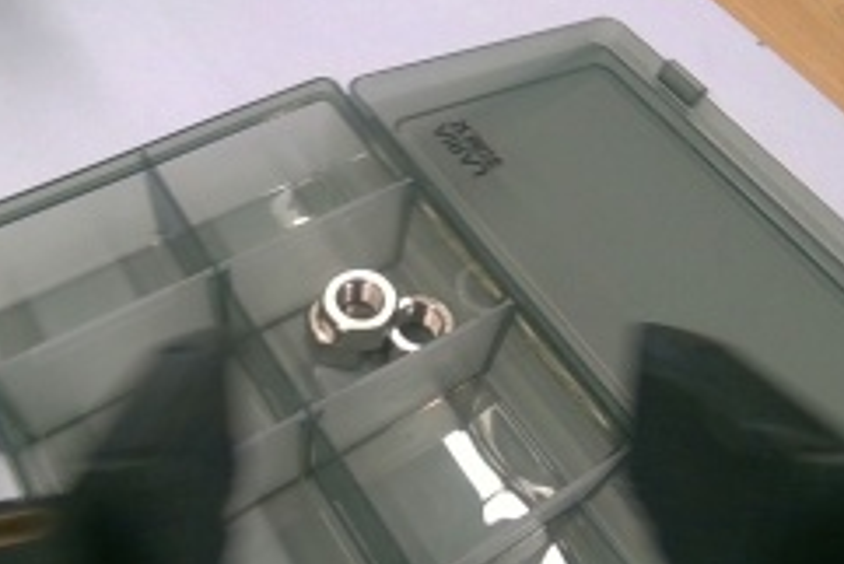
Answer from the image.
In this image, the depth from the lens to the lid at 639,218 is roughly 27 centimetres.
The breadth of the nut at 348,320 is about 2 centimetres.
